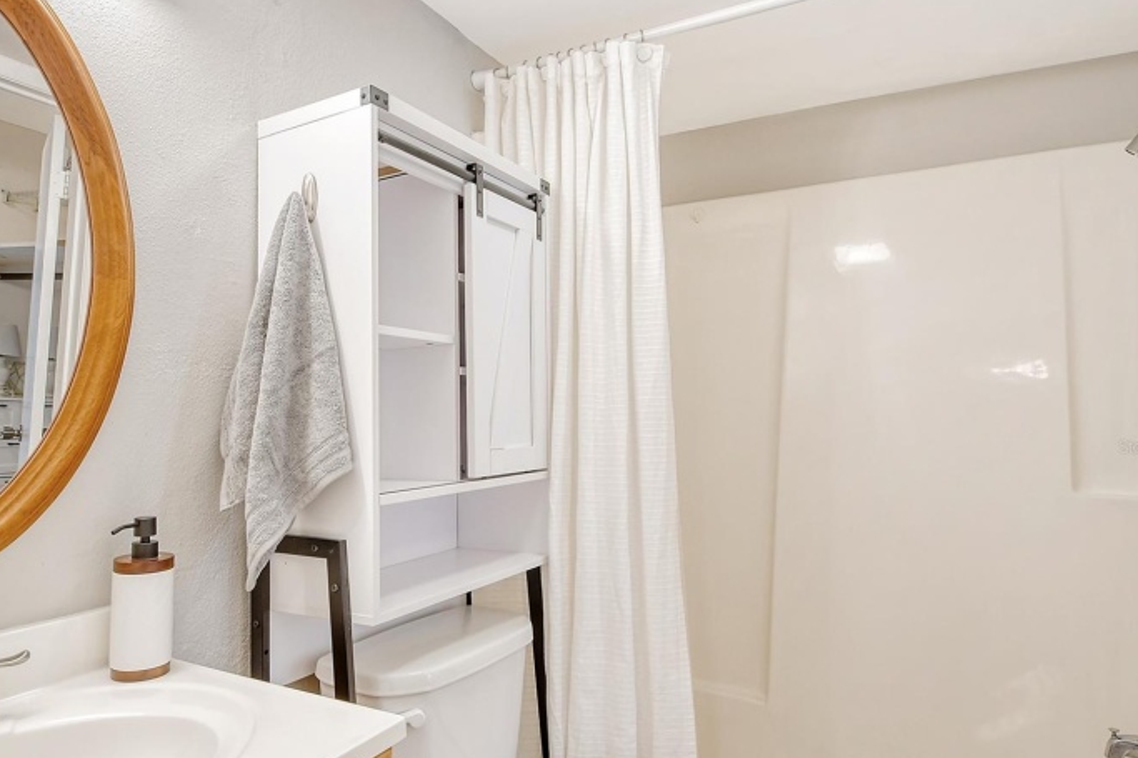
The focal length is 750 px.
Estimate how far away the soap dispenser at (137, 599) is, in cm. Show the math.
Edges: (144, 515), (139, 681)
Physical span ≈ 22.4 cm
Span in the image = √((144 − 139)² + (681 − 515)²) = 166 px
Distance from the camera = focal length × physical span / span in the image = 750 × 22.4 / 166 = 101.2 cm
